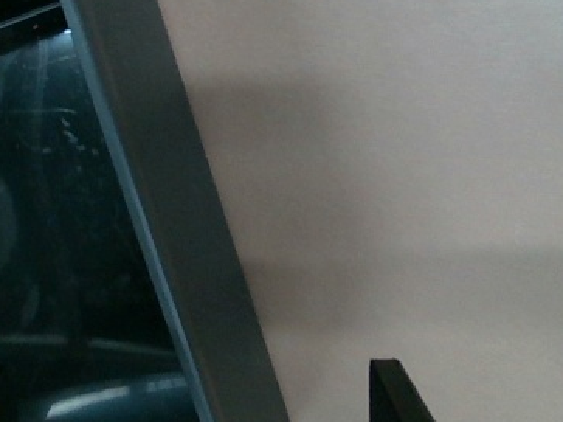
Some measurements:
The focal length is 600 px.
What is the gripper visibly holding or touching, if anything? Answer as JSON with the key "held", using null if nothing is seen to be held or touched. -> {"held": null}
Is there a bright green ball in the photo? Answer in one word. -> No
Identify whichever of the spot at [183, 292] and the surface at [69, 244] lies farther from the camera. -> the surface at [69, 244]
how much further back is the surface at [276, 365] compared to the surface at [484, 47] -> 1.8 in
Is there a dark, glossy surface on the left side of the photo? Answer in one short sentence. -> Yes, there is a dark, glossy surface on the left side.
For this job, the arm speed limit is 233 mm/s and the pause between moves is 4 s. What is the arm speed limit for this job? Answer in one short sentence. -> The arm speed limit is 233 mm/s.
